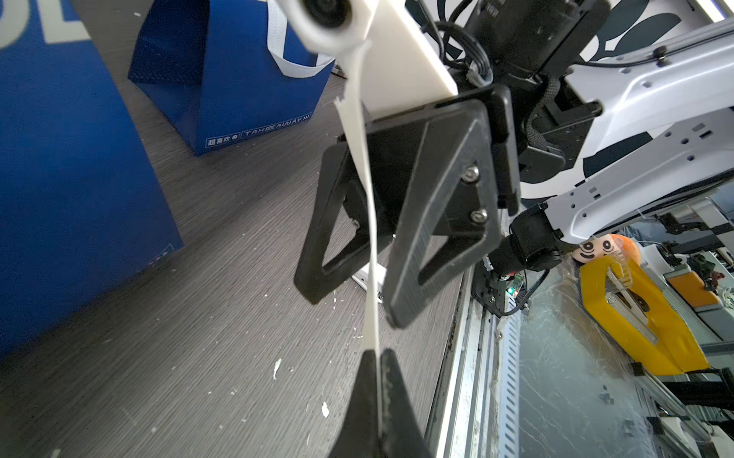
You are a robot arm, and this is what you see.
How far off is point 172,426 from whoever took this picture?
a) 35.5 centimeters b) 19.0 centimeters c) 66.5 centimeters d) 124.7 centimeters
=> b
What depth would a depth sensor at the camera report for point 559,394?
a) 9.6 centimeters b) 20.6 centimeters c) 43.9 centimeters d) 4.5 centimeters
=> c
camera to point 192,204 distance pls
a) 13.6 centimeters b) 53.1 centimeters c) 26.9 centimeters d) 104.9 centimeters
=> c
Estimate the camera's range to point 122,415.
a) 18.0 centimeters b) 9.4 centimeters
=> a
